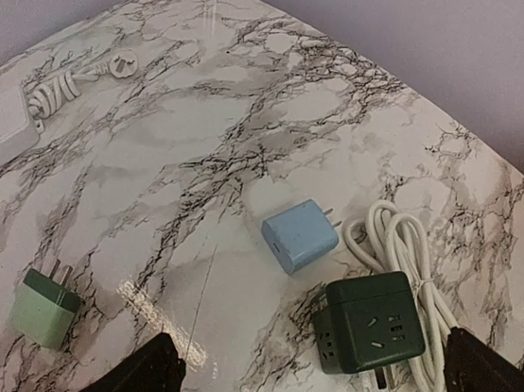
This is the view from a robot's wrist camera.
which one's farther from the fingertips, the plug @ 299,233 or the long white power strip @ 49,100?
long white power strip
Would a straight-line move of 4.6 inches from the gripper's fingertips be enough to reach the dark green cube adapter @ 366,323? (Y/N)
Y.
